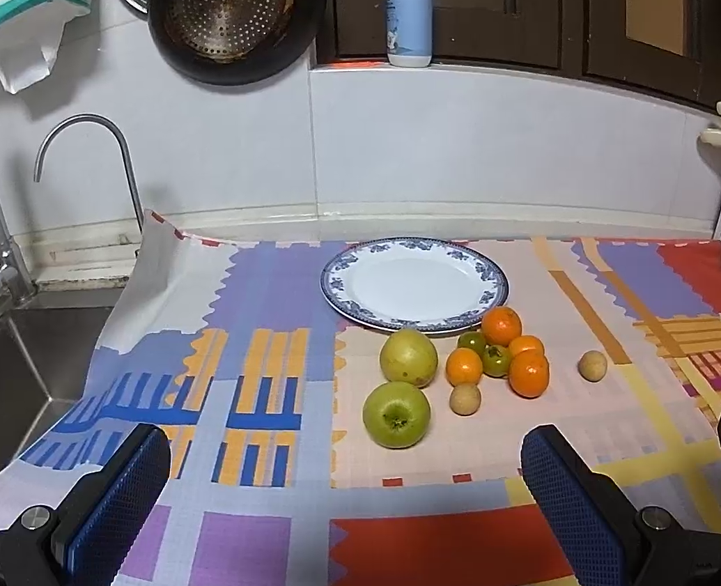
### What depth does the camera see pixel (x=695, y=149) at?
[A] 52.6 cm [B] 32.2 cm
A

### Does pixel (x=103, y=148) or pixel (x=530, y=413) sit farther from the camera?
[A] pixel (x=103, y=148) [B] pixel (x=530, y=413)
A

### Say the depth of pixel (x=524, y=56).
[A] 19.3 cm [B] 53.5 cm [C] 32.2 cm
B

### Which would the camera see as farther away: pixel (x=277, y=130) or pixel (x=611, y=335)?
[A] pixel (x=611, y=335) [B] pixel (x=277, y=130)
B

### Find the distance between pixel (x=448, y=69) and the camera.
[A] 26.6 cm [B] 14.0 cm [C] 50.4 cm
C

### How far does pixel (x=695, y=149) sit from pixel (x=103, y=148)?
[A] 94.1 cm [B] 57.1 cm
A

